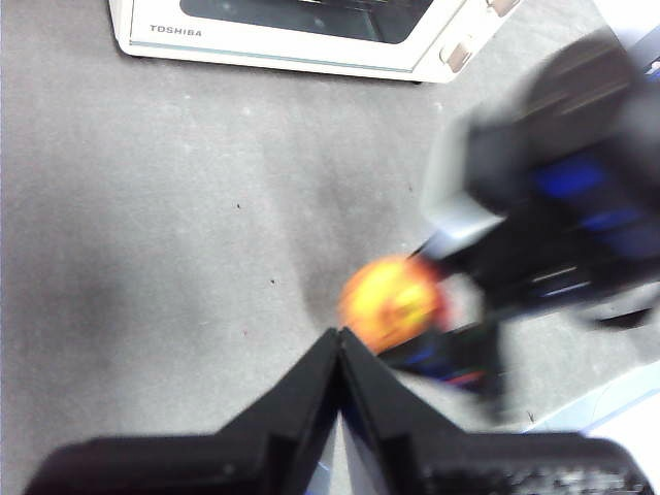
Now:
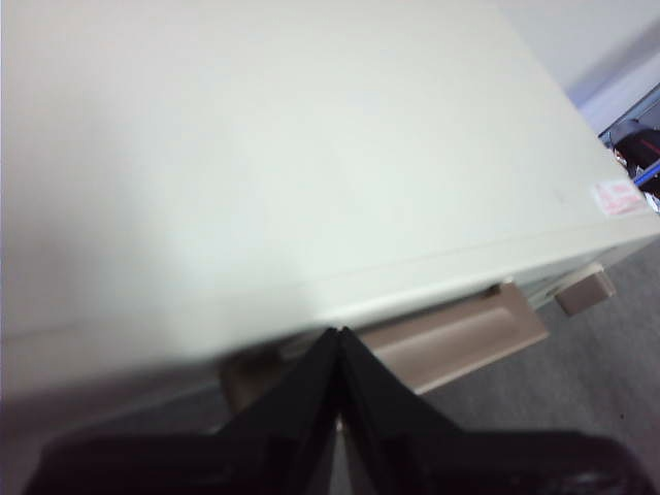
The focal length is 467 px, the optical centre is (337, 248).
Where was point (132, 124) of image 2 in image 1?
out of view
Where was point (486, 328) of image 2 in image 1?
out of view
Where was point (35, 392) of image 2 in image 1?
out of view
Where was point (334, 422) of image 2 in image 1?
on the gripper
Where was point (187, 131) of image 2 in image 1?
out of view
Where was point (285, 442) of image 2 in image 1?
on the gripper
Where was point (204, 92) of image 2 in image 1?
out of view
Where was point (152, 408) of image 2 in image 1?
out of view
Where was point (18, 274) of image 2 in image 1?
out of view
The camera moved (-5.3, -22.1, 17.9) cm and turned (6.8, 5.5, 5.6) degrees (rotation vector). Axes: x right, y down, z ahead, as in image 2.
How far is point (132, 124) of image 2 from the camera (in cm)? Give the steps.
Match in image 1: out of view, so can't triangulate
Depth by eye ≈ 14.1 cm
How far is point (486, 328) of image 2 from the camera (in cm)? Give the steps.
Match in image 1: out of view, so can't triangulate
Depth by eye ≈ 18.2 cm
